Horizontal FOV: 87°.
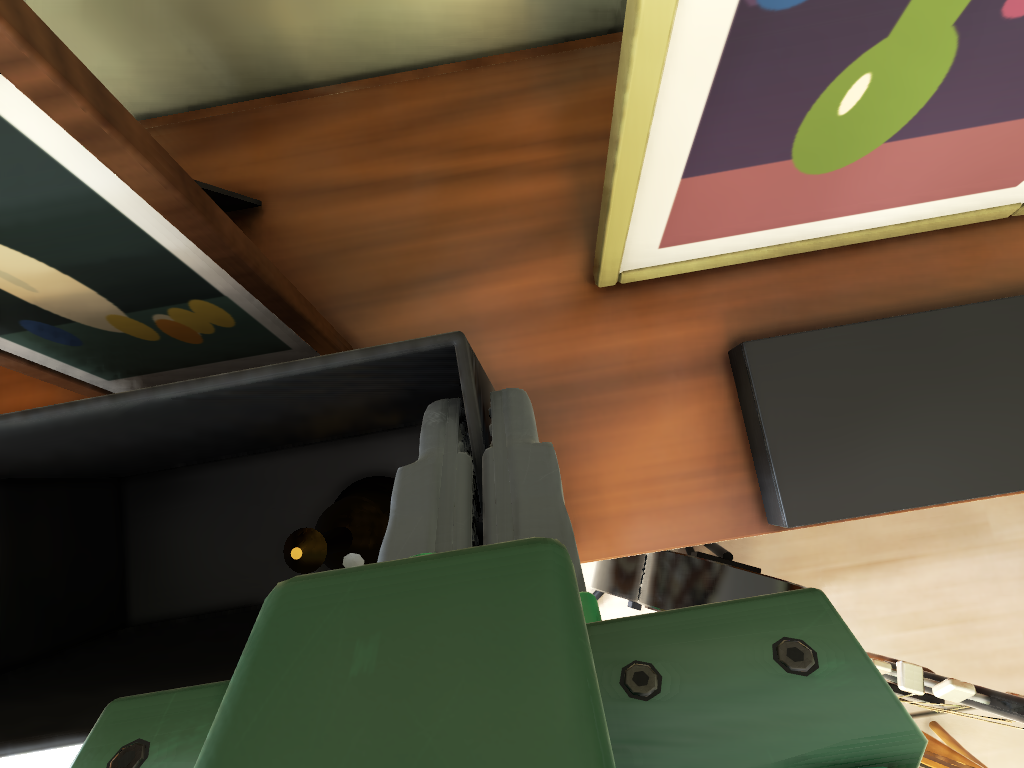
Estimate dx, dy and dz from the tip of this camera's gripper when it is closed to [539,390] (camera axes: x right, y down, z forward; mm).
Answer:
(23, -11, 131)

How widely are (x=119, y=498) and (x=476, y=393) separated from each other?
25.3 cm

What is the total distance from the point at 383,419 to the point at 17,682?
0.158 m

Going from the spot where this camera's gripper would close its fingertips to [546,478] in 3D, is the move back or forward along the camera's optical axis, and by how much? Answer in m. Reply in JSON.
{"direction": "back", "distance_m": 0.045}

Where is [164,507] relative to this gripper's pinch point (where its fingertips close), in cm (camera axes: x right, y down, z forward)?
(-17.6, 5.1, 12.8)

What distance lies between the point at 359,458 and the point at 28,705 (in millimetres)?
150

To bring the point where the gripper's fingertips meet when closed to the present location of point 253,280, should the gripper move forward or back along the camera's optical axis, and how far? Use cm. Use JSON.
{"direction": "forward", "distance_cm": 4.5}

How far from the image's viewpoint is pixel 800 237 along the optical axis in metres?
0.277

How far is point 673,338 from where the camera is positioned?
0.947ft

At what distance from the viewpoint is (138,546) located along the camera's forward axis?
0.928ft

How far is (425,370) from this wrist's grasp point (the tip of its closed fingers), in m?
0.027

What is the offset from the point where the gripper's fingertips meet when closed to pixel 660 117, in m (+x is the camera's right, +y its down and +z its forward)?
(0.059, -0.106, 0.028)

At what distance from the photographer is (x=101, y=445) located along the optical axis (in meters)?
0.192

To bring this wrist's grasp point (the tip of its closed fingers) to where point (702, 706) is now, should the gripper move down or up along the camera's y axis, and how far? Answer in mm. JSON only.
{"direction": "down", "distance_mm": 20}

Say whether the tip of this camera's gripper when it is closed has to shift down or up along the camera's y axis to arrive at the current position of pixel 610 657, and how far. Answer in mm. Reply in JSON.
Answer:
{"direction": "down", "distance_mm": 18}

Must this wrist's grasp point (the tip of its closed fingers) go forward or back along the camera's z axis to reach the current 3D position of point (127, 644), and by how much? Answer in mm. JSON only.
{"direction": "forward", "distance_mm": 72}

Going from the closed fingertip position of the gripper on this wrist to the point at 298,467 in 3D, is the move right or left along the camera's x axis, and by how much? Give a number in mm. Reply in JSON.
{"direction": "left", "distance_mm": 105}

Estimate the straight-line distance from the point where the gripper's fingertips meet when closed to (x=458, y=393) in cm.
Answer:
5.9

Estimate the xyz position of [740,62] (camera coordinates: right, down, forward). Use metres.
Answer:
(0.071, -0.100, 0.168)

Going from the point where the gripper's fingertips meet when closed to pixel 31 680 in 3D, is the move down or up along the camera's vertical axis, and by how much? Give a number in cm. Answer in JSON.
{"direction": "down", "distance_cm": 9.1}
